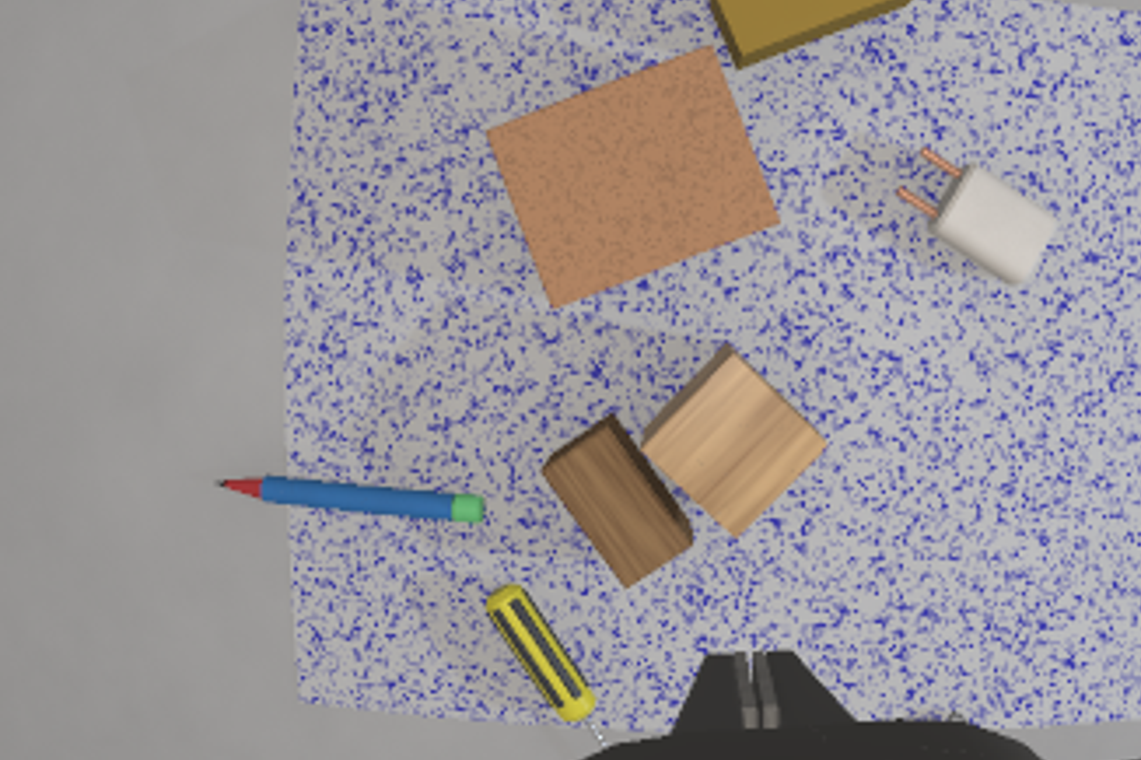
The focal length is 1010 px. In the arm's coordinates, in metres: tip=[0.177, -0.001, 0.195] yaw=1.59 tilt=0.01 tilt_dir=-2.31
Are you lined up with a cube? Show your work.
Cube: pixel (733, 443)
Where the gripper would land: (708, 440)
Gap right in the picture ≈ 0.009 m
Gap up in the picture ≈ -0.001 m
Picture right, in the arm's axes = (cos(yaw), sin(yaw)) = (cos(1.59), sin(1.59)) = (-0.019, 1.000)
Picture up, in the arm's axes = (-sin(yaw), cos(yaw)) = (-1.000, -0.019)
Move = gap right × picture right + gap up × picture up = 0.009 × (-0.019, 1.000) + (-0.001) × (-1.000, -0.019) = (0.001, 0.009) m
Target = tip + move = (0.177, -0.001) + (0.001, 0.009) = (0.178, 0.008) m
Distance to move = √(0.001² + 0.009²) = 0.009 m
Lined up (within 0.02 m)? 0.009 < 0.02, so yes
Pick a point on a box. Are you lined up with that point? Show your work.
Box: pixel (631, 176)
Where the gripper would land: (708, 440)
Gap right in the picture ≈ -0.023 m
Gap up in the picture ≈ 0.094 m
Picture right, in the arm's axes = (cos(yaw), sin(yaw)) = (cos(1.59), sin(1.59)) = (-0.019, 1.000)
Picture up, in the arm's axes = (-sin(yaw), cos(yaw)) = (-1.000, -0.019)
Move = gap right × picture right + gap up × picture up = -0.023 × (-0.019, 1.000) + 0.094 × (-1.000, -0.019) = (-0.094, -0.025) m
Target = tip + move = (0.177, -0.001) + (-0.094, -0.025) = (0.083, -0.026) m
Distance to move = √((-0.094)² + (-0.025)²) = 0.097 m
Lined up (within 0.02 m)? 0.097 ≥ 0.02, so no
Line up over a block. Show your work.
Block: pixel (617, 502)
Where the gripper would land: (708, 440)
Gap right in the picture ≈ -0.034 m
Gap up in the picture ≈ -0.024 m
Picture right, in the arm's axes = (cos(yaw), sin(yaw)) = (cos(1.59), sin(1.59)) = (-0.019, 1.000)
Picture up, in the arm's axes = (-sin(yaw), cos(yaw)) = (-1.000, -0.019)
Move = gap right × picture right + gap up × picture up = -0.034 × (-0.019, 1.000) + (-0.024) × (-1.000, -0.019) = (0.025, -0.034) m
Target = tip + move = (0.177, -0.001) + (0.025, -0.034) = (0.202, -0.035) m
Distance to move = √(0.025² + (-0.034)²) = 0.042 m
Lined up before the move (within 0.02 m)? 0.042 ≥ 0.02, so no
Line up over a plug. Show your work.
Plug: pixel (985, 218)
Where the gripper would land: (708, 440)
Gap right in the picture ≈ 0.114 m
Gap up in the picture ≈ 0.078 m
Picture right, in the arm's axes = (cos(yaw), sin(yaw)) = (cos(1.59), sin(1.59)) = (-0.019, 1.000)
Picture up, in the arm's axes = (-sin(yaw), cos(yaw)) = (-1.000, -0.019)
Move = gap right × picture right + gap up × picture up = 0.114 × (-0.019, 1.000) + 0.078 × (-1.000, -0.019) = (-0.080, 0.113) m
Target = tip + move = (0.177, -0.001) + (-0.080, 0.113) = (0.097, 0.112) m
Distance to move = √((-0.080)² + 0.113²) = 0.138 m
Lined up before the move (within 0.02 m)? 0.138 ≥ 0.02, so no
